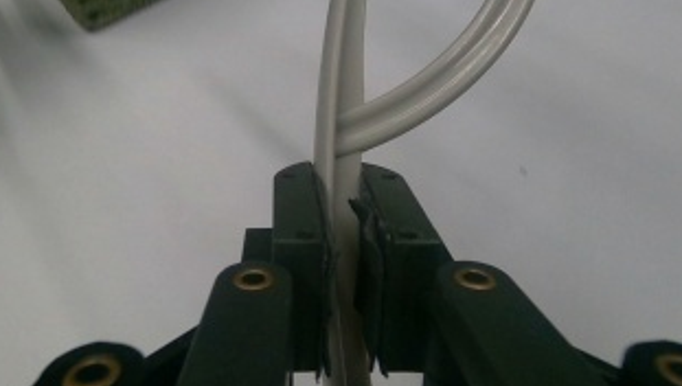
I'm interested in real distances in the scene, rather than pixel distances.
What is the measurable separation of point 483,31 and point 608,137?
16.6 centimetres

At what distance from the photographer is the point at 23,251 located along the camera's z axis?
205 millimetres

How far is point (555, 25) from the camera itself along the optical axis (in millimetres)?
277

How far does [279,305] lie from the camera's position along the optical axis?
64mm

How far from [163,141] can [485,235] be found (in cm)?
16.2

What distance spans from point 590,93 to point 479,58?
184 mm

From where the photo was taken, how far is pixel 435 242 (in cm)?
7.6

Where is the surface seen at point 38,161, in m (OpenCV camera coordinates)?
(-0.161, -0.017, 0.237)

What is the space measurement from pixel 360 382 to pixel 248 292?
0.032 m

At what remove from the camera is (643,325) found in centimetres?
17.9

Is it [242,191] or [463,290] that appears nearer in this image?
[463,290]

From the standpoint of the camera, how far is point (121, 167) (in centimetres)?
23.2

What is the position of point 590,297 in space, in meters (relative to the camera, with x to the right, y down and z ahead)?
(0.091, 0.038, 0.185)

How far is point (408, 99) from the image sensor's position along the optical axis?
0.090 m

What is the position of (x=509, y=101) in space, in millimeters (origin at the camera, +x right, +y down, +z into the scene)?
(83, -45, 244)

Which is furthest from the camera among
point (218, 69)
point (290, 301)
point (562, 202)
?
point (218, 69)

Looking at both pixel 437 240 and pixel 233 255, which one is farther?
pixel 233 255

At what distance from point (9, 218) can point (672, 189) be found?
29.7 centimetres

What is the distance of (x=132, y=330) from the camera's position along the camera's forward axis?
183mm

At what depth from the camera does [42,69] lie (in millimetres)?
282

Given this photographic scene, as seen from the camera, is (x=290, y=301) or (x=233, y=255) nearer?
(x=290, y=301)

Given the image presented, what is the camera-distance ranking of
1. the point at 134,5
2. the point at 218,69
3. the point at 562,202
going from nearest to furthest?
the point at 562,202 < the point at 218,69 < the point at 134,5

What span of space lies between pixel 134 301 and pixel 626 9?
300 mm
